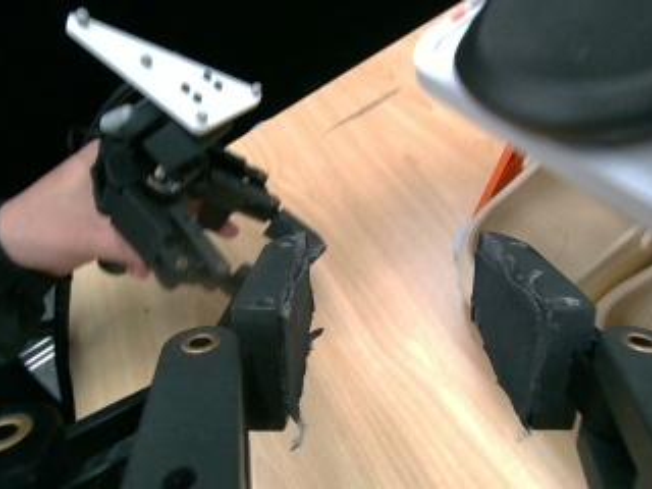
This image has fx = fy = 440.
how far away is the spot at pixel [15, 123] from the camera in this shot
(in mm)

885 mm

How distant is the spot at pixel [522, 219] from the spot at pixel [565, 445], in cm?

13.4 cm

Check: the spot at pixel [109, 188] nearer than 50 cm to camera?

Yes

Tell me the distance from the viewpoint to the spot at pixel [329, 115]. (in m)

0.473 m

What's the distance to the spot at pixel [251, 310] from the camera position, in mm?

72 mm

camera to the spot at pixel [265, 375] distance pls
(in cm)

7.5 cm

